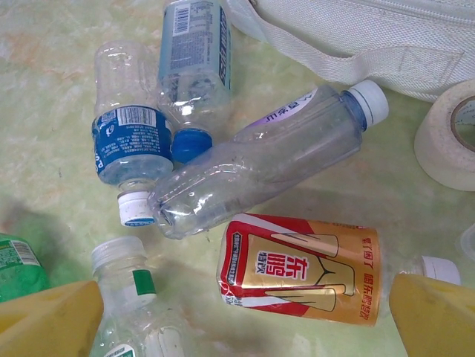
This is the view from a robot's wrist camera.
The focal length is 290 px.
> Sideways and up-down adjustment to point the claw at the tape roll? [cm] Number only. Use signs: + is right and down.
[12.7, -1.6]
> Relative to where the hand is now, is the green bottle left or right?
left
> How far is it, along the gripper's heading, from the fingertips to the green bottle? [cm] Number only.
11.4
